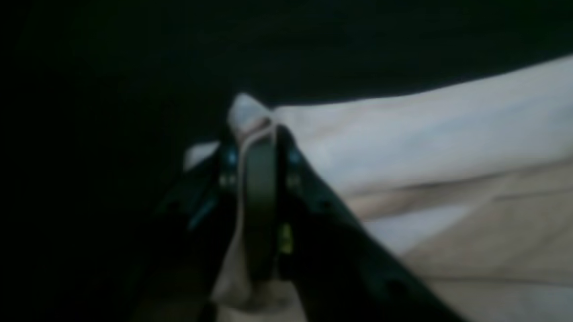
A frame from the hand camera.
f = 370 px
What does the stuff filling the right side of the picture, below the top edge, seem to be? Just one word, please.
Cloth
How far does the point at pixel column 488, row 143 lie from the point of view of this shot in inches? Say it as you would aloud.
seven inches
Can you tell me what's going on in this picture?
It's a blurry close-up of what looks like pale, folded cloth in white and beige, set against a nearly black background. A dark shape that is hard to identify reaches up from the bottom, in front of the pale material.
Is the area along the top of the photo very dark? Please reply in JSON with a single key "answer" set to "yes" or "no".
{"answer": "yes"}
